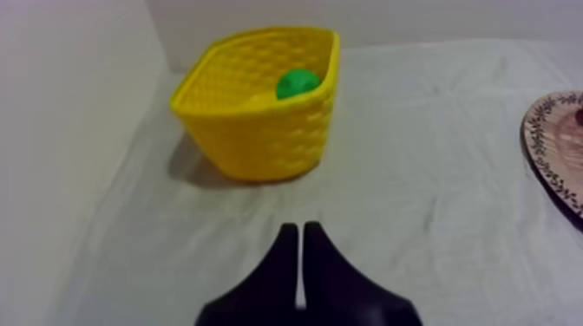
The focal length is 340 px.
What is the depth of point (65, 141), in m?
0.387
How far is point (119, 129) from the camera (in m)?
0.518
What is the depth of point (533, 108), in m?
0.407
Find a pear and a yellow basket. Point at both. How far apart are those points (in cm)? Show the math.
Pear: at (298, 83), depth ≈ 46.6 cm
Yellow basket: at (251, 130), depth ≈ 34.3 cm
Difference in the image plane ≈ 9.5 cm
Depth difference = 46.6 - 34.3 = 12.3 cm
Total distance = √(difference in the image plane² + depth difference²) = √(9.5² + 12.3²) = 15.5 cm
